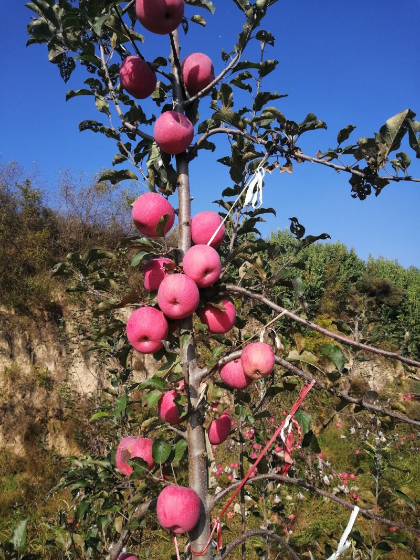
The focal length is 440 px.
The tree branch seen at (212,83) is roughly 0.009m across.
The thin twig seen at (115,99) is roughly 0.008m across.
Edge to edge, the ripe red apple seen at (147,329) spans 0.080m.
